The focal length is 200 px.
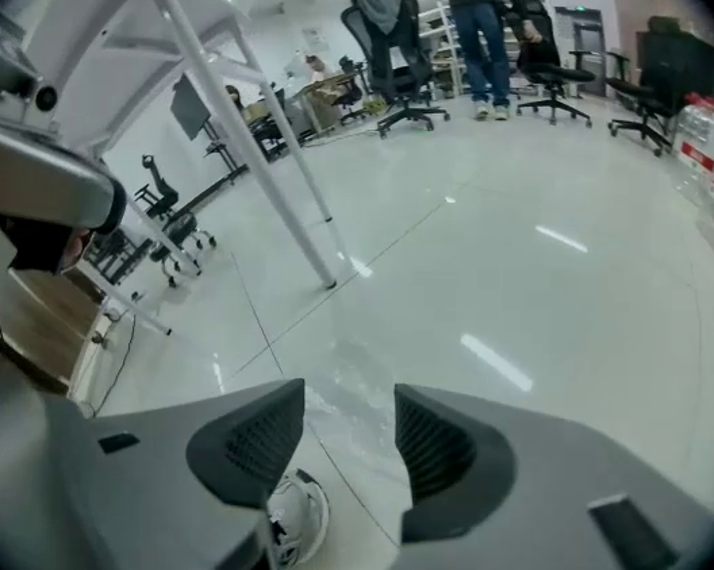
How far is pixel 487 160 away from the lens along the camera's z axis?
71.1 cm

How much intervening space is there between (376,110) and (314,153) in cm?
235.8

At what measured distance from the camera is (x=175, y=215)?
214.8 centimetres

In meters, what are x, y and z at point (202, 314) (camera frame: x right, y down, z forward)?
(-0.533, 0.100, 0.594)

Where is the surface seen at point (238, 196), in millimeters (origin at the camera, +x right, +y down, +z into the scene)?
(-1106, -837, 1657)

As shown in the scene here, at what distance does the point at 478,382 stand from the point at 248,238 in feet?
3.22

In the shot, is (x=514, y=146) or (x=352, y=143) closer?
(x=514, y=146)

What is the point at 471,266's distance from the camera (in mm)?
404

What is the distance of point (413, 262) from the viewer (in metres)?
0.46

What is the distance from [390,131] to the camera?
58.74 inches

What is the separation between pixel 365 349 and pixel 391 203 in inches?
20.11

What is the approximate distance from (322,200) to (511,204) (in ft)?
1.92

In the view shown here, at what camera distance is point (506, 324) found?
11.97 inches

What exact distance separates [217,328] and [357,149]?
4.804 feet

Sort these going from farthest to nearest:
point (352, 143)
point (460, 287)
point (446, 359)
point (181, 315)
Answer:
point (352, 143) > point (181, 315) > point (460, 287) > point (446, 359)

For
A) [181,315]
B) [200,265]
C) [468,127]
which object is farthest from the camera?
[468,127]

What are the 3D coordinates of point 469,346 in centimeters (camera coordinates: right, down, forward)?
(18.7, 10.1, 30.5)

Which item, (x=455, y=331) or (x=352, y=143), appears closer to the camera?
(x=455, y=331)

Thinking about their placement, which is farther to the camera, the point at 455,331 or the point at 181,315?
the point at 181,315

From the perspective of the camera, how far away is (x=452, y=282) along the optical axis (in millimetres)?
394

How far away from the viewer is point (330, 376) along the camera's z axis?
0.34 m

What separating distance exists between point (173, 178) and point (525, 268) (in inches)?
172.15

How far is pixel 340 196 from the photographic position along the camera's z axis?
32.64 inches
